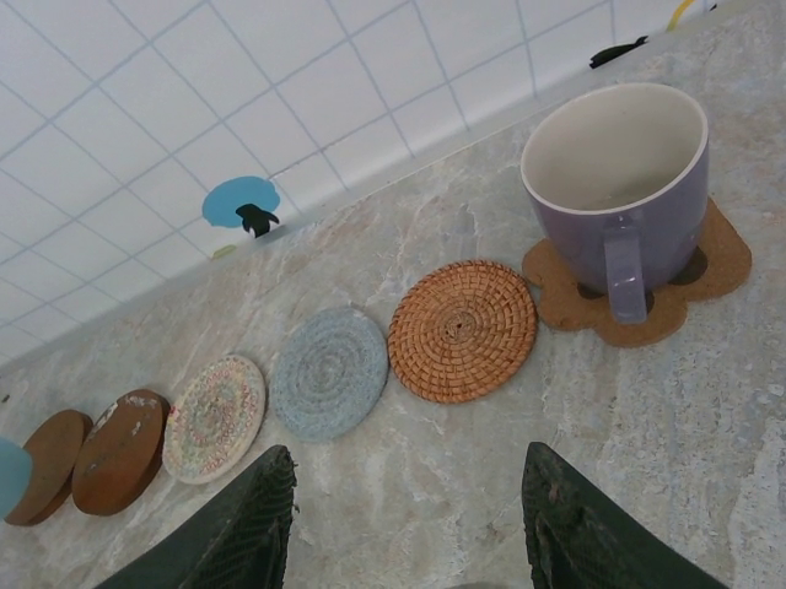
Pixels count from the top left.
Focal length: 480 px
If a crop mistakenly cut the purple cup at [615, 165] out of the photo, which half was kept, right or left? left
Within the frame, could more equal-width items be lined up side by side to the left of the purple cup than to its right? yes
